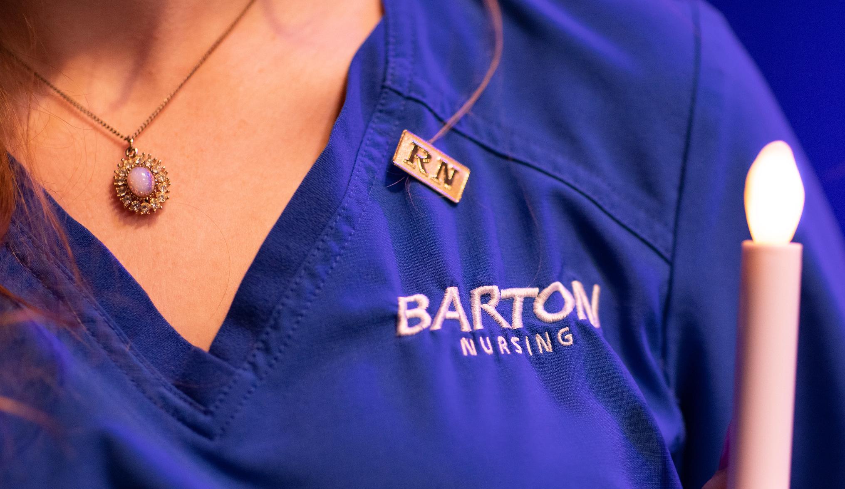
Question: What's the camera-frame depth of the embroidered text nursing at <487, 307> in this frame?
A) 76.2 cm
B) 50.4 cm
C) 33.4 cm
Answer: C)

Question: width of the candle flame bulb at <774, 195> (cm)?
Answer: 1.7 cm

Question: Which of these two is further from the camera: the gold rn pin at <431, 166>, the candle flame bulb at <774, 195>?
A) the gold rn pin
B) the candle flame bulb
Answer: A)

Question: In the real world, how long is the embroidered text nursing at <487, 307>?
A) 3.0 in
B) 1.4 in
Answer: A)

